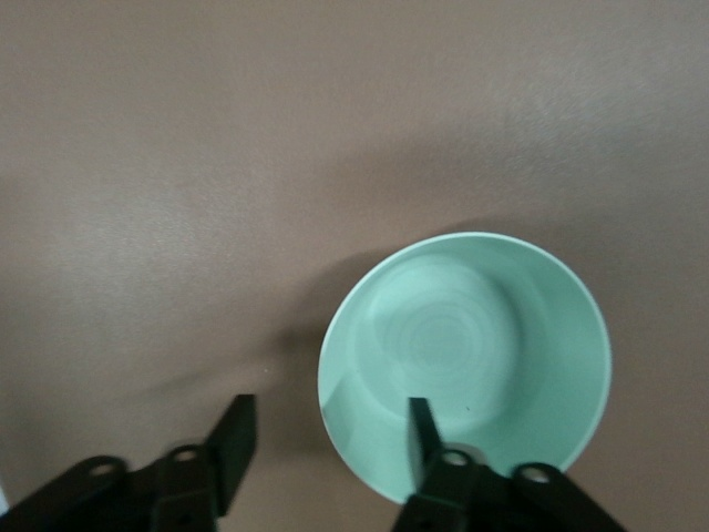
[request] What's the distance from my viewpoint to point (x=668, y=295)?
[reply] 21.4 centimeters.
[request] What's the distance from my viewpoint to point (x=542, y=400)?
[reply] 19.7 centimeters.
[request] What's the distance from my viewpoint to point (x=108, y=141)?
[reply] 19.4 centimeters.
